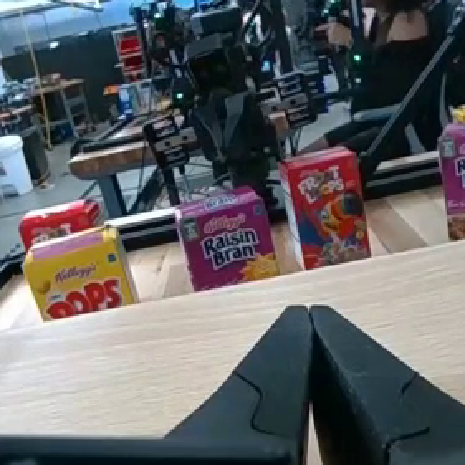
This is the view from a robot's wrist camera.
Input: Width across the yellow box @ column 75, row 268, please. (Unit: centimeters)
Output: roughly 8.1 centimeters
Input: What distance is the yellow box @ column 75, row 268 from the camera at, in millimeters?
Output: Approximately 424 millimeters.
